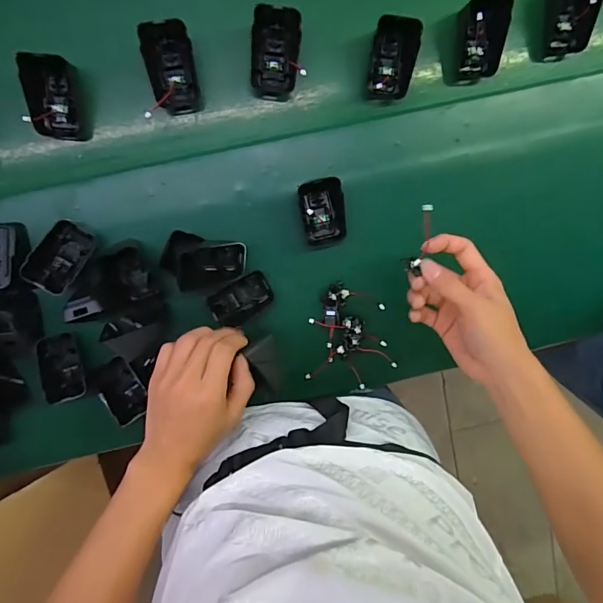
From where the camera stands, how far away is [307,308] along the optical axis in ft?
1.572

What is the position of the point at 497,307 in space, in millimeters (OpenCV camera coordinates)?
(168, 5, 366)

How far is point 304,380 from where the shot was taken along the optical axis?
1.614ft

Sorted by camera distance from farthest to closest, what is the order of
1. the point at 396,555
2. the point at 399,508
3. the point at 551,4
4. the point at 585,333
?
the point at 585,333
the point at 551,4
the point at 399,508
the point at 396,555

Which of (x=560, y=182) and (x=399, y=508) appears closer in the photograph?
(x=399, y=508)

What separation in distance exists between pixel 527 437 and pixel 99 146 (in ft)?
1.576

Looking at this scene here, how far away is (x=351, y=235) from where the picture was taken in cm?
47.9

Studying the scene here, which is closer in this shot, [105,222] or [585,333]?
[105,222]

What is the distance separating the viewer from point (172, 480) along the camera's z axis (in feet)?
1.140

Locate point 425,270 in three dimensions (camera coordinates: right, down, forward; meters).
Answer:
(0.113, -0.028, 0.387)

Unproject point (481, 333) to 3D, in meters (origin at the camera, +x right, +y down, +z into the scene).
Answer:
(0.154, 0.027, 0.363)

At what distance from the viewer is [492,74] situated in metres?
0.438

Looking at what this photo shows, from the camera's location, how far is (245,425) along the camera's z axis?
0.425 metres

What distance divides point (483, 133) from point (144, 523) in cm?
49.1

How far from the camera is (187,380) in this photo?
0.348 metres

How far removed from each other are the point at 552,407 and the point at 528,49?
379 mm

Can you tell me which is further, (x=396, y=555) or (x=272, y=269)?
(x=272, y=269)

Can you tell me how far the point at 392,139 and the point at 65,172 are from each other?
33.4cm

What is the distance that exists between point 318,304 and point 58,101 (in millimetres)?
327

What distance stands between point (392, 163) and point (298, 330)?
209mm

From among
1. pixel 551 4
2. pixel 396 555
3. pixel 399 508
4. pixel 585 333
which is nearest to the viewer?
pixel 396 555

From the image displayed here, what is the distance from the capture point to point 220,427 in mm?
361

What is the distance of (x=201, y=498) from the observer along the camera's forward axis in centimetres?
34.5
